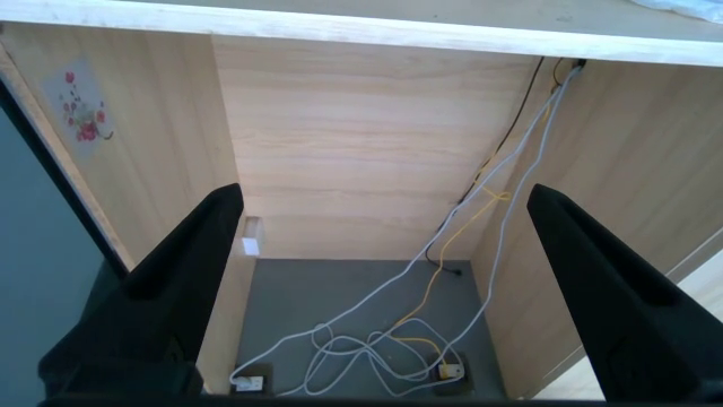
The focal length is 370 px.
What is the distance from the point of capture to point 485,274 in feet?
3.691

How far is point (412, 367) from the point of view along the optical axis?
1.020 m

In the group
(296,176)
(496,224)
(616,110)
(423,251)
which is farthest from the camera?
(423,251)

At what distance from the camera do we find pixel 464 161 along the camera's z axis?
3.104 ft

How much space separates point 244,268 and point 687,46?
970mm

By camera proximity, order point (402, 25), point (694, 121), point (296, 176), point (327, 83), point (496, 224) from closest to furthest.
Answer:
point (402, 25) < point (694, 121) < point (327, 83) < point (296, 176) < point (496, 224)

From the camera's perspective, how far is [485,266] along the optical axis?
112.5 centimetres

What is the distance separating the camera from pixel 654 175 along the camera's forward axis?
58.7 cm

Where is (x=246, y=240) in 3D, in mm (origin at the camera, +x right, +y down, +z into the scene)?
(-297, 59, 982)

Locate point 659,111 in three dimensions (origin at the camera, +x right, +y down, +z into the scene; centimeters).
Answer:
(45.3, -16.4, 58.2)

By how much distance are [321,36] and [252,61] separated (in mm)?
525

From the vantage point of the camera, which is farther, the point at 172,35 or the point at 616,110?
the point at 616,110

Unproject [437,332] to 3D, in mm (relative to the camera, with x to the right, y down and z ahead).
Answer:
(212, 324, 1077)

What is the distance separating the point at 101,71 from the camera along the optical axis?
15.05 inches

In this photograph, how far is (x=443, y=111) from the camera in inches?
33.06

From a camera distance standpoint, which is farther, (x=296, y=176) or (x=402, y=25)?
(x=296, y=176)

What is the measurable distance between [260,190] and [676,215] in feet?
2.705

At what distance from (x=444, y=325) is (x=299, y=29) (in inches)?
38.60

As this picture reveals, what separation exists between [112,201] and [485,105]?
0.722 metres

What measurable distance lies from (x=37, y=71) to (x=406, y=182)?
2.543 feet

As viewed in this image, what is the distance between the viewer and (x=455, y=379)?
1015 mm

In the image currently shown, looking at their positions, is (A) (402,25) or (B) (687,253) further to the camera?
(B) (687,253)

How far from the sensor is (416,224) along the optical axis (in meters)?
1.104
